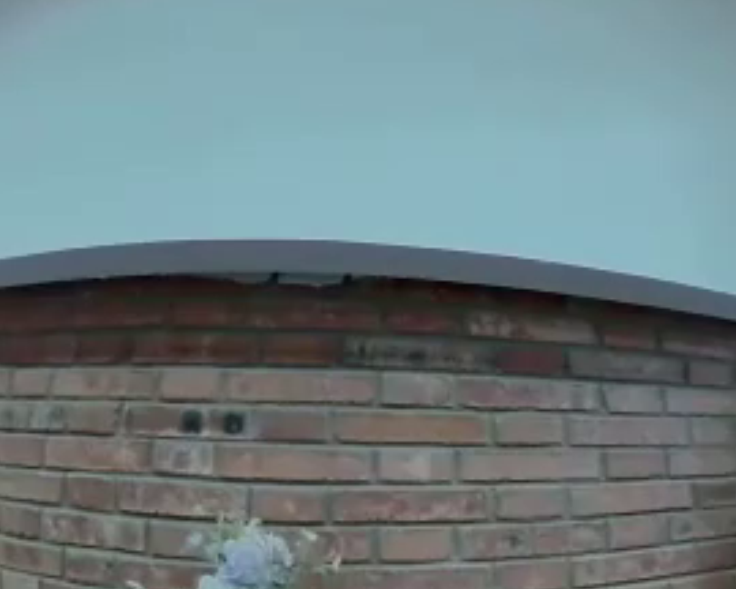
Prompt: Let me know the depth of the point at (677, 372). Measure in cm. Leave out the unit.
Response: 56.7

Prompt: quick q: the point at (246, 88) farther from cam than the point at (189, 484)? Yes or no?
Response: Yes.

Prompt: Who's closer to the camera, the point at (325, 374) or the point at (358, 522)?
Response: point at (358, 522)

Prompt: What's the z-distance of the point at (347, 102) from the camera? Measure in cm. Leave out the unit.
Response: 69.8

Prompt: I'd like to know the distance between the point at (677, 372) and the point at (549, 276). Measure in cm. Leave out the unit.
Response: 30.7

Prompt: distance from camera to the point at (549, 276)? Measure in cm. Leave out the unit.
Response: 57.6

